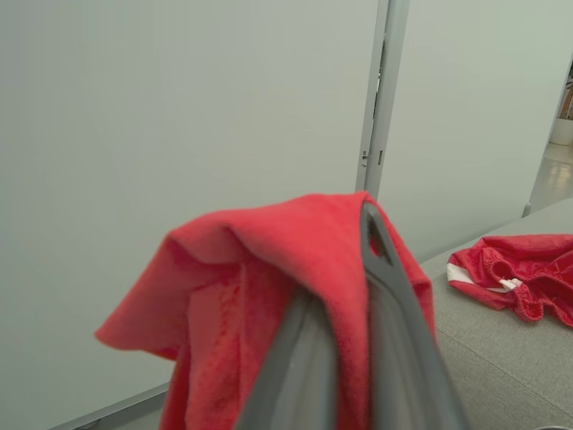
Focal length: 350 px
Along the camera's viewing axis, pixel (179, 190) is 58 cm out.
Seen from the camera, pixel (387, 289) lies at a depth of 8 cm.
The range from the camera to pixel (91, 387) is 63 cm.
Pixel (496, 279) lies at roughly 47 cm from the camera.
